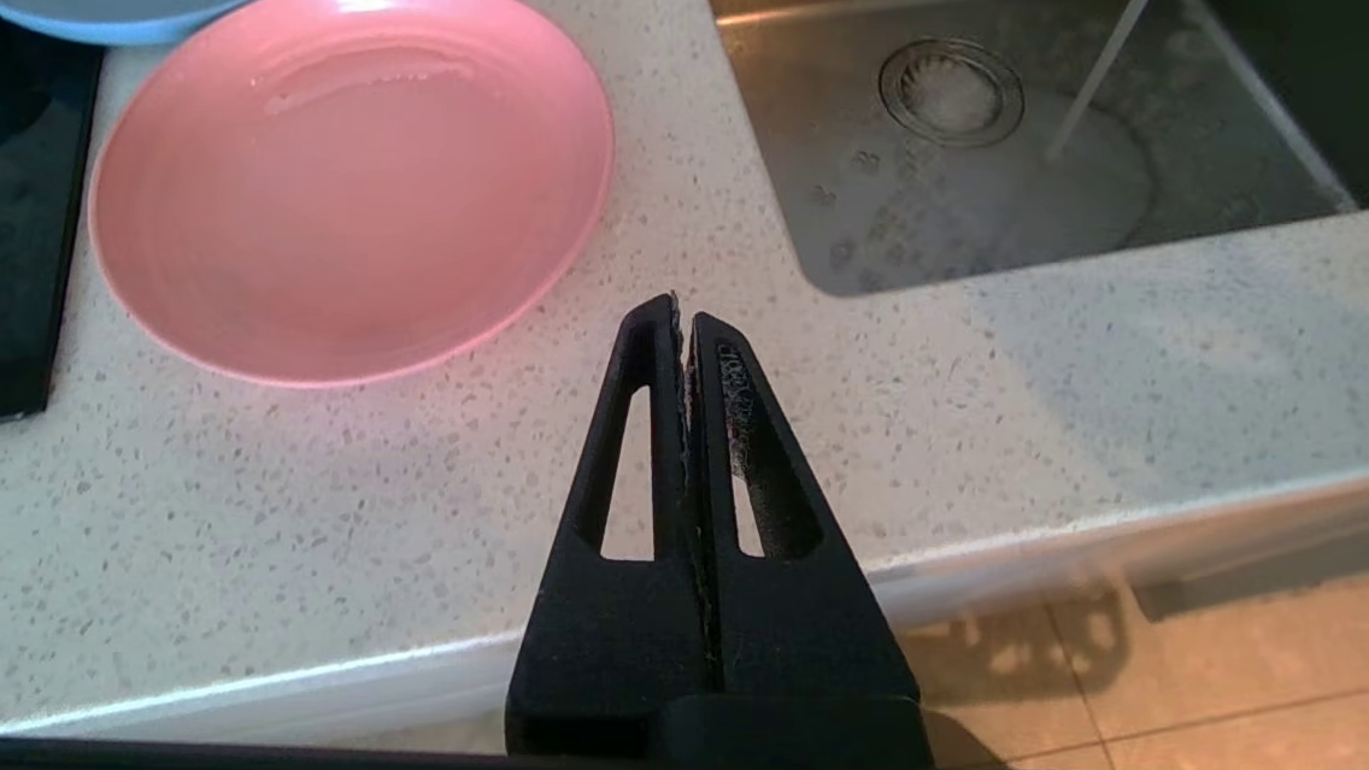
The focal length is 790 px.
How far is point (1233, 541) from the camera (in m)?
0.304
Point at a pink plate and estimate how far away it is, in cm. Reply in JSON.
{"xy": [345, 170], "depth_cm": 34.1}
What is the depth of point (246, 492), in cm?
27.2
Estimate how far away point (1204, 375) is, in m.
0.276
